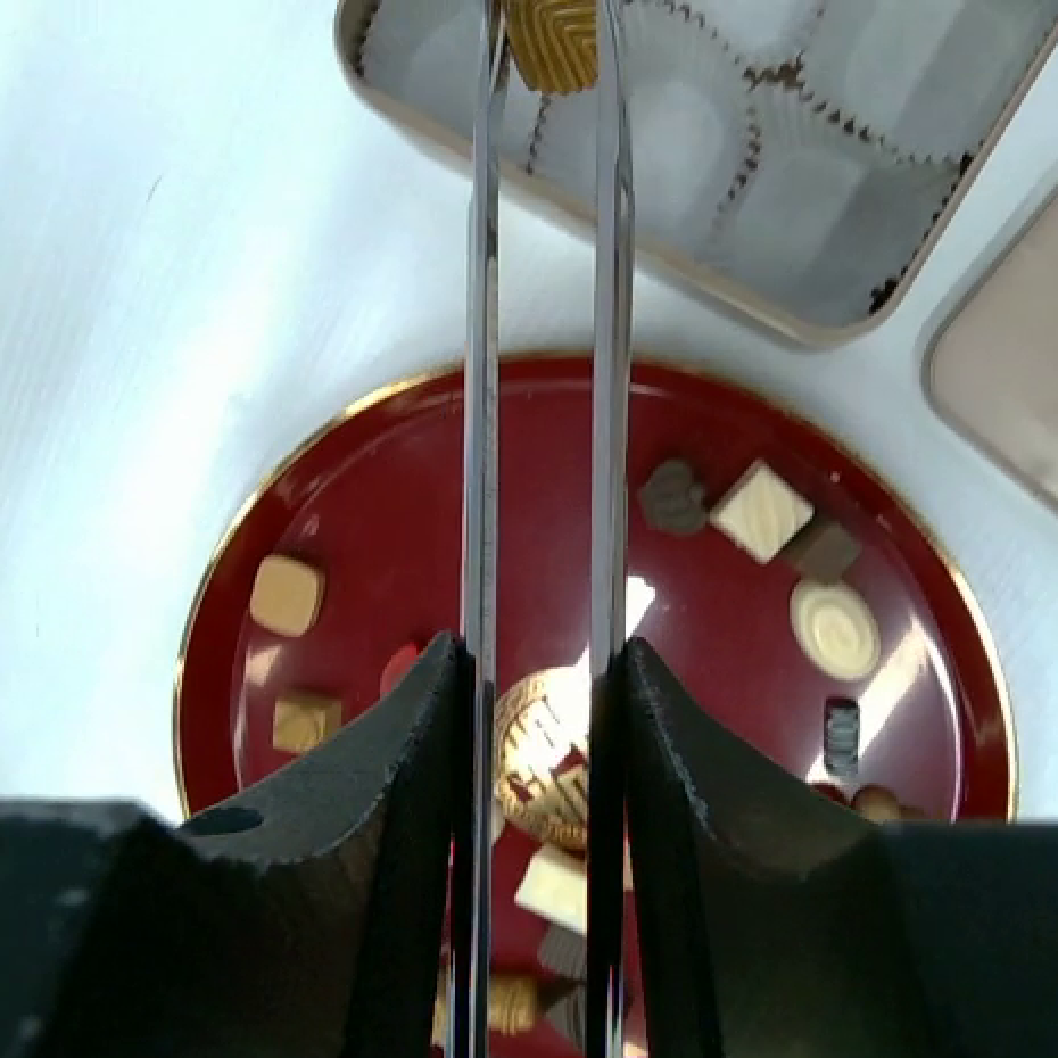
gripper opening for the tan square at pixel (761, 513) - 2.5 cm
depth at the tan square at pixel (761, 513) - 29.6 cm
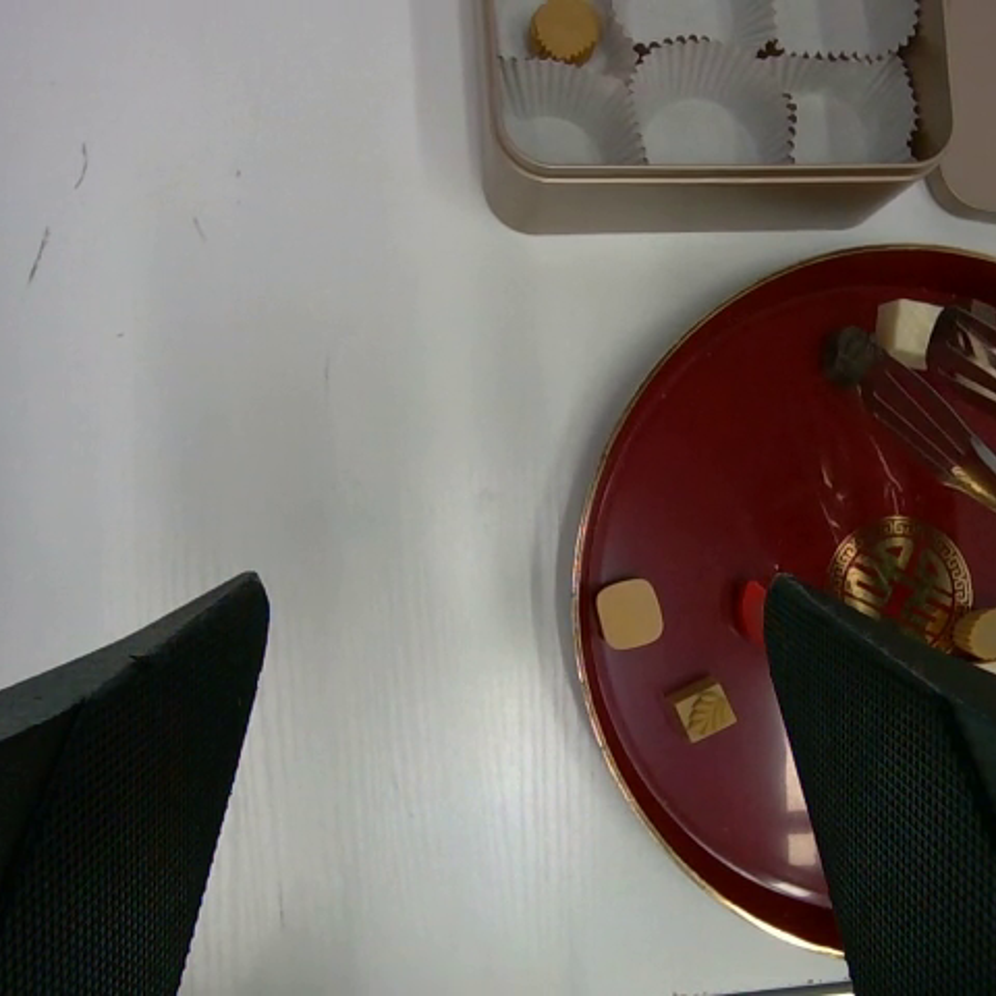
depth at the round red plate at pixel (745, 465) - 35.5 cm
